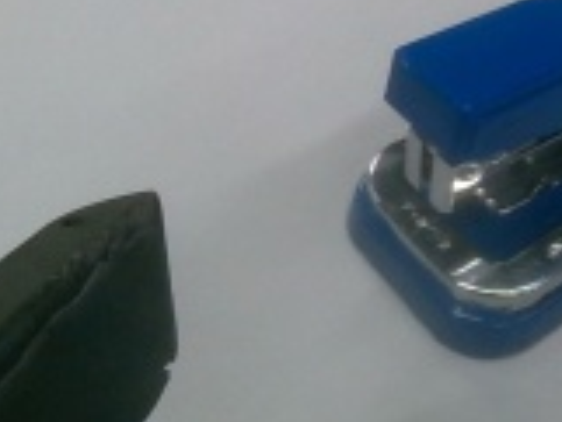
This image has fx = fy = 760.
Given 10 centimetres, is point (319, 249) nearer the camera than that? (yes/no) -> no
How far back from the lens is point (486, 395), in centimetres? Number only. -> 15.4
Compute the norm of the vector from point (319, 249) to point (116, 263). Use centimetres. Number only. -> 10.4
Can you tell how far point (441, 50) is from the camera, in centimetres? Number only. -> 13.6
